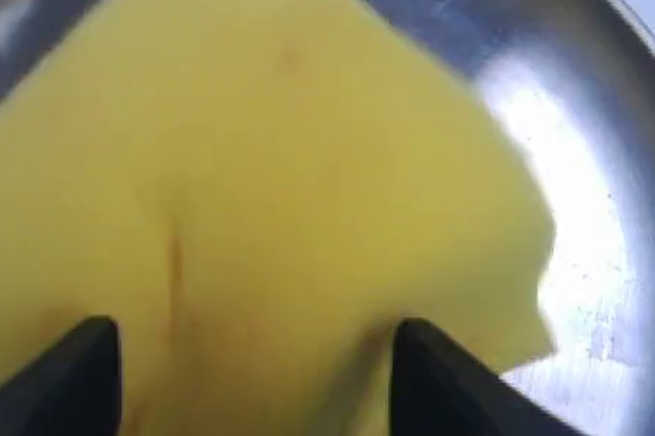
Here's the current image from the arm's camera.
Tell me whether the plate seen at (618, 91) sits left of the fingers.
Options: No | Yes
No
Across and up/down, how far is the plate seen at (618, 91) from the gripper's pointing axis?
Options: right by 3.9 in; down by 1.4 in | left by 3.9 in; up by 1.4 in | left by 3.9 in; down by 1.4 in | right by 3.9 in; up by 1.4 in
right by 3.9 in; up by 1.4 in
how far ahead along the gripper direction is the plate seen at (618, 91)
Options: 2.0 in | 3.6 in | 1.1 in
3.6 in
